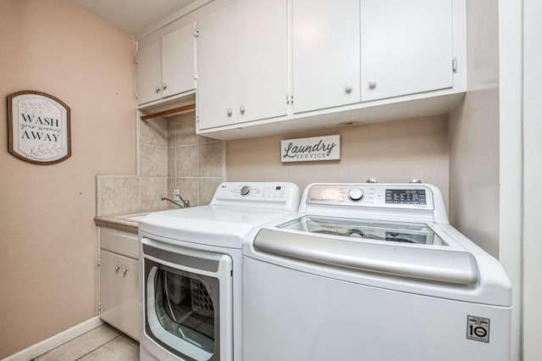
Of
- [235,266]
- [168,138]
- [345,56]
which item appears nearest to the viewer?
[235,266]

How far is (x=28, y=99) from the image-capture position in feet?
4.59

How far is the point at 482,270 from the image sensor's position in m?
0.49

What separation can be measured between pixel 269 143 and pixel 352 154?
24.9 inches

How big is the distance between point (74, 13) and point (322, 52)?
6.25ft

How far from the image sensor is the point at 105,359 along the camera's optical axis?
1.39m

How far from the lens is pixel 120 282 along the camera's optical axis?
153 centimetres

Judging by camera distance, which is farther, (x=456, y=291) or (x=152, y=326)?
(x=152, y=326)

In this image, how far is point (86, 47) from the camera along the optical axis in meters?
1.68

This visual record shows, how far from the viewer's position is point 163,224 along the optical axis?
3.27 feet

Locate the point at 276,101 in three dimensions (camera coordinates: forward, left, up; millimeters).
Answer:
(1273, -33, 468)

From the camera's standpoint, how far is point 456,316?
49cm

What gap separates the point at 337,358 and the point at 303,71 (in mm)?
1242

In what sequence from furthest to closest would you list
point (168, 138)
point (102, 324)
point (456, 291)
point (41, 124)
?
point (168, 138)
point (102, 324)
point (41, 124)
point (456, 291)

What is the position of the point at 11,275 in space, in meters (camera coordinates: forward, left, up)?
(1.34, 1.62, -0.59)

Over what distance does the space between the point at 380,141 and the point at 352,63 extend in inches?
20.3

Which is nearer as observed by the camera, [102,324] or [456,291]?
[456,291]

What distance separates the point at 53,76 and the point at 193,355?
200 cm

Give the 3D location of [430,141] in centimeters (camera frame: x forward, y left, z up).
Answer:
(122, -90, 22)

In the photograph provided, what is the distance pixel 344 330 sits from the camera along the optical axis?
603 mm

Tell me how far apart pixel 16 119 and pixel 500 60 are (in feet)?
7.76

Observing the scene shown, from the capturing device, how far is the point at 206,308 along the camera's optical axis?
1.02 meters

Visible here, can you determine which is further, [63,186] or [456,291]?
[63,186]
